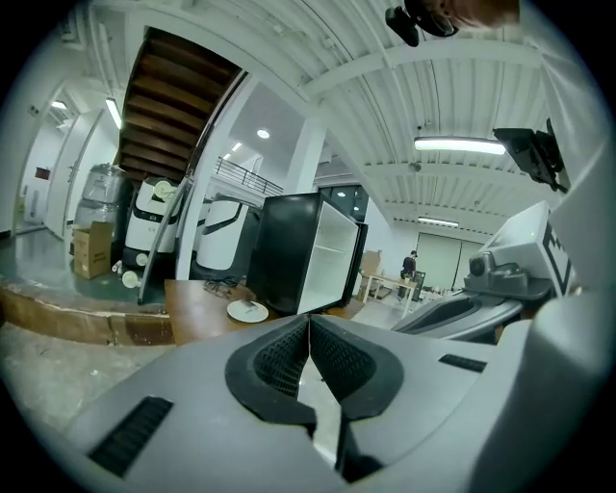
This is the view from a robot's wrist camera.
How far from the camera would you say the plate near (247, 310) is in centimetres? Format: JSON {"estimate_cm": 56}
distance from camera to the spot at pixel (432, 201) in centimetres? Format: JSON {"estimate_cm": 360}
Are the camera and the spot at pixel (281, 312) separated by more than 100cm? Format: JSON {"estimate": false}
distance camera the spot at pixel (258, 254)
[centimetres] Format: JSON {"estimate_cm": 74}
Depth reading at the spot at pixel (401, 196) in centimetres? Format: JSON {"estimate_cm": 410}
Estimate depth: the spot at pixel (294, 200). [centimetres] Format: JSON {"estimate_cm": 63}
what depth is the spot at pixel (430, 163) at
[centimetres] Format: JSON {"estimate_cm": 218}
